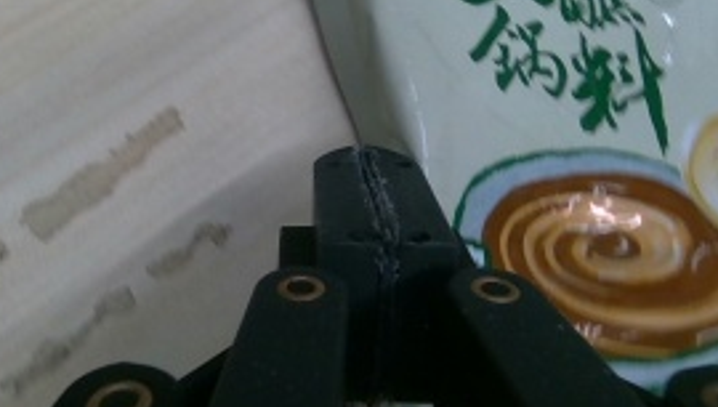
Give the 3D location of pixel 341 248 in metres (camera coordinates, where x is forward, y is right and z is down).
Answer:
(0.079, -0.003, 0.006)

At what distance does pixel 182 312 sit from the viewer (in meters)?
0.115

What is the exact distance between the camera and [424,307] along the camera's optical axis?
8.1 centimetres

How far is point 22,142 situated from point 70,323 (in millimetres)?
40

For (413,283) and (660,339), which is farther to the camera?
(660,339)

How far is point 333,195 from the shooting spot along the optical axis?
0.292 feet

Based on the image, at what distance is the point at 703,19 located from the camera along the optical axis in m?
0.148

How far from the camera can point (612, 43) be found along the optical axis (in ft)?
0.463

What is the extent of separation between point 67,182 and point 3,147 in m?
0.016

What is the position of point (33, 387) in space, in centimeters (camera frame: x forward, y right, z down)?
(10.9, -6.3, 3.5)

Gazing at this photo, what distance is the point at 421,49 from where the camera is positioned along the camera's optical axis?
0.418ft

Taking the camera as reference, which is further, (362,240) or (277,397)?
(362,240)

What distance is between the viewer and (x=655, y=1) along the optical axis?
5.79 inches

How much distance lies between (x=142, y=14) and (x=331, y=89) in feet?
0.155

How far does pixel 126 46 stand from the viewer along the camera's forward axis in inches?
4.92

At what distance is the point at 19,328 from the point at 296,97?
0.243 feet

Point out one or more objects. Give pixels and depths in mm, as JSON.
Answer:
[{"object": "packet", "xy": [573, 107], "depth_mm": 134}]

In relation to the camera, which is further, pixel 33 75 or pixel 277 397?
pixel 33 75
